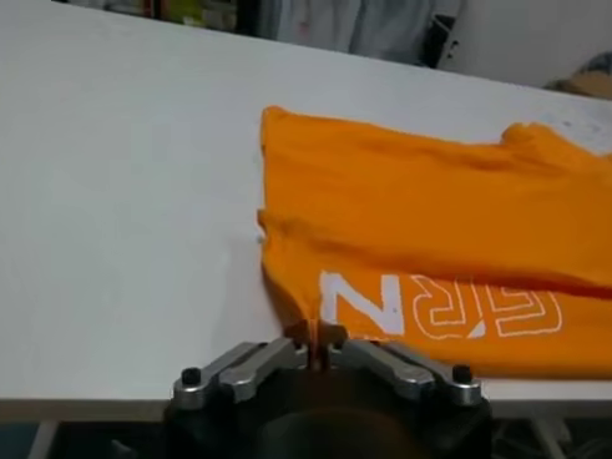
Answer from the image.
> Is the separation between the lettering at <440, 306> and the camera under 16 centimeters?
No.
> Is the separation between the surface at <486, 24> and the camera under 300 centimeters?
Yes.
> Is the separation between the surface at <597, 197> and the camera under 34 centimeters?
No.
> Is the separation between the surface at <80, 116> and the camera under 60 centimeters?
Yes.
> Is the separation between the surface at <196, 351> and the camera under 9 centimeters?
No.
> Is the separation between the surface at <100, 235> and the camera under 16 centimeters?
No.
